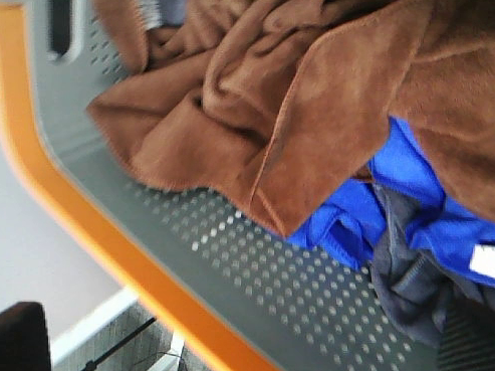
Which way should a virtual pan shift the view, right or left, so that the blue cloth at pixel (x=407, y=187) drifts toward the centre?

right

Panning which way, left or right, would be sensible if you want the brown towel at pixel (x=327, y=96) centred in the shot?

right

